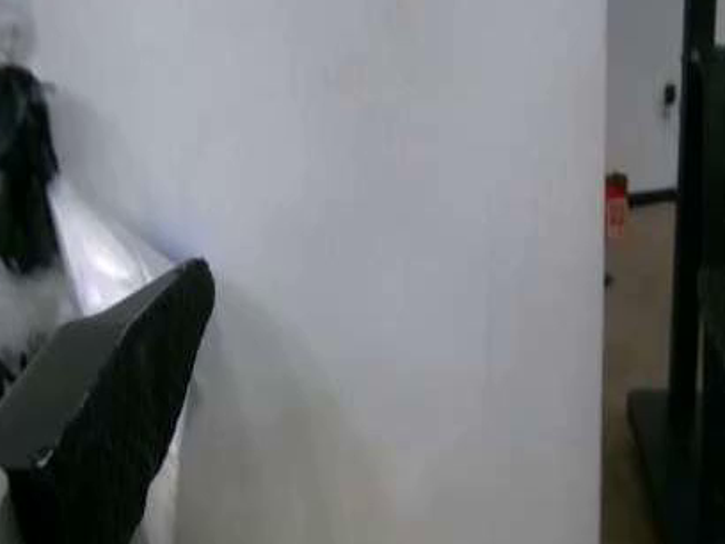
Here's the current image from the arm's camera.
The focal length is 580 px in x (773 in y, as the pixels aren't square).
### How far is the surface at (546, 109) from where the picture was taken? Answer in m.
~0.526 m

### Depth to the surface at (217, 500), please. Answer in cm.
~55.3 cm

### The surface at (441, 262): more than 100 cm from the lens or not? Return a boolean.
False

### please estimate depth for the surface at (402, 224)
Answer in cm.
~53.0 cm

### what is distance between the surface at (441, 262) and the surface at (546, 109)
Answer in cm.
~14.3 cm

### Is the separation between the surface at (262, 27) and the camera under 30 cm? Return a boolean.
False

